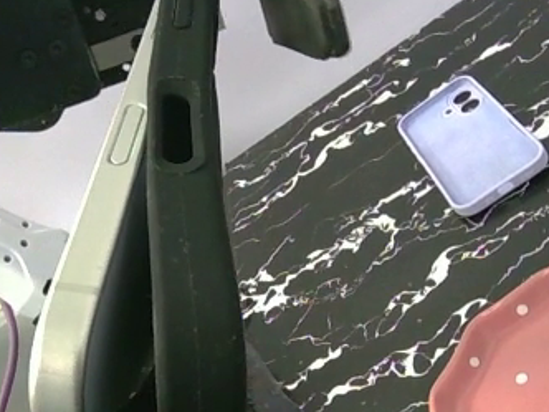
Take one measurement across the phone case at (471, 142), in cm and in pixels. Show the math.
Real size ≈ 7.5 cm
Opposite edges: (429, 173), (510, 116)
Size in pixels = sqrt((510 - 429)^2 + (173 - 116)^2) = 99 px
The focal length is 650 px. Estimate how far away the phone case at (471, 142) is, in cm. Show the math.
Distance from the camera = focal length * real size / size in pixels = 650 * 7.5 / 99 = 49.2 cm
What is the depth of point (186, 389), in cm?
8.6
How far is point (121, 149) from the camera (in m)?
0.108
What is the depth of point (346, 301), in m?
0.513
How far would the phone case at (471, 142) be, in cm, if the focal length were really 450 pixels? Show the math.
Distance from the camera = focal length * real size / size in pixels = 450 * 7.5 / 99 = 34.1 cm
